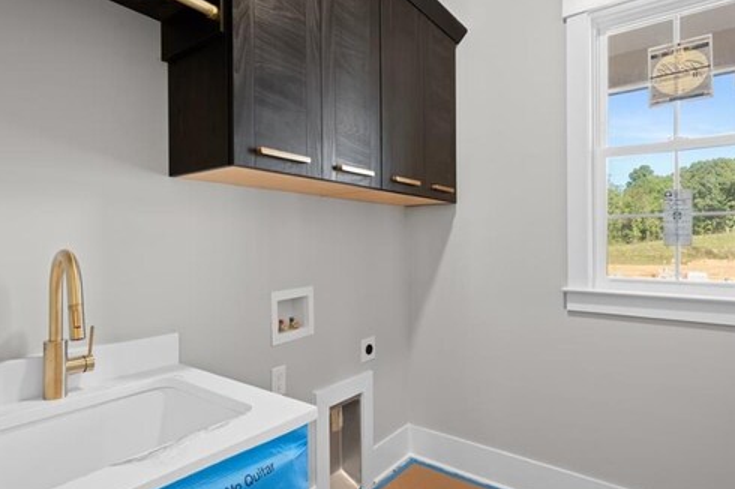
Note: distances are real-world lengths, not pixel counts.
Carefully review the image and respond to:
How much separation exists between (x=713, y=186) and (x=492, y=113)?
99cm

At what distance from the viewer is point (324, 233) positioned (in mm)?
2004

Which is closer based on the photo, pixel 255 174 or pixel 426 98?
pixel 255 174

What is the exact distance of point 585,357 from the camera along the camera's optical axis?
205 cm

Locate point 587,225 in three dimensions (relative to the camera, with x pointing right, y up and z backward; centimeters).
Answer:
(100, 9, -203)

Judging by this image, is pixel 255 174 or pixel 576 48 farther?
pixel 576 48

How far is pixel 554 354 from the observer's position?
213 cm

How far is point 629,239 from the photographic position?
79.7 inches

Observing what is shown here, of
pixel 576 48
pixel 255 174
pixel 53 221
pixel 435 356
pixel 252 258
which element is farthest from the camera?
pixel 435 356

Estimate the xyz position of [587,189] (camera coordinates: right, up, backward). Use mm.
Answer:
(994, 250, -2021)

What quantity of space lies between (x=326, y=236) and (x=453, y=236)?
0.77 m

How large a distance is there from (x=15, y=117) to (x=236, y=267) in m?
0.79

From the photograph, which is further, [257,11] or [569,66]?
[569,66]

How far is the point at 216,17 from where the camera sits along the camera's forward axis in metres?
1.18

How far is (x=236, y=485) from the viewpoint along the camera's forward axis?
0.86 m

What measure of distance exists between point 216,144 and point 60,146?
0.40 metres

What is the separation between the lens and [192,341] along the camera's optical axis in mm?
1467

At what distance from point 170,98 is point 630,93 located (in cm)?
194

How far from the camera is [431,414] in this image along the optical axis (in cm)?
251

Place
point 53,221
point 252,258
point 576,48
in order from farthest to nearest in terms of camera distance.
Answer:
1. point 576,48
2. point 252,258
3. point 53,221

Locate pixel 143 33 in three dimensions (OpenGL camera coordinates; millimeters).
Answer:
(-689, 647, -1312)

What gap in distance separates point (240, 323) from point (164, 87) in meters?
0.85

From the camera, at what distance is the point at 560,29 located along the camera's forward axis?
2.07 metres
